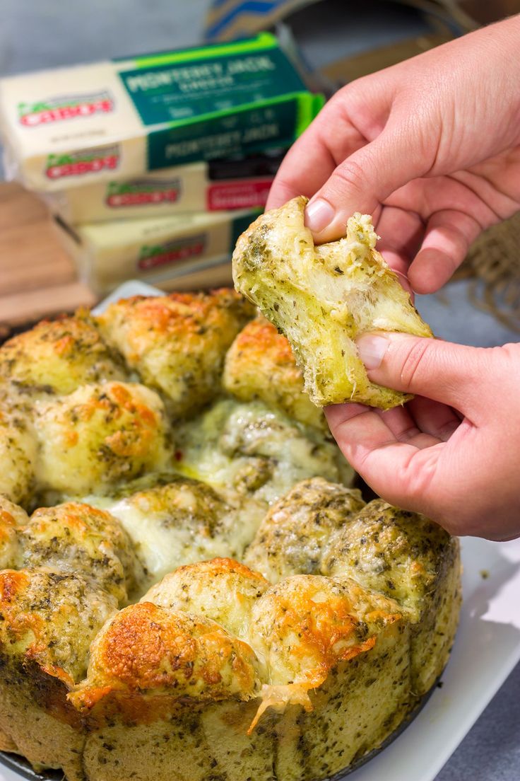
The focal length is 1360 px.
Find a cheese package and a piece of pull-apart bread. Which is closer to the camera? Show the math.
Cheese package: pixel (172, 192), depth ~ 71.0 cm
Piece of pull-apart bread: pixel (325, 300), depth ~ 43.0 cm
Compare the depths: 43.0 < 71.0
Closer: piece of pull-apart bread
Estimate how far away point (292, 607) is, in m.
0.414
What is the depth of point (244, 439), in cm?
50.6
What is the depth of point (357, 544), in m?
0.439
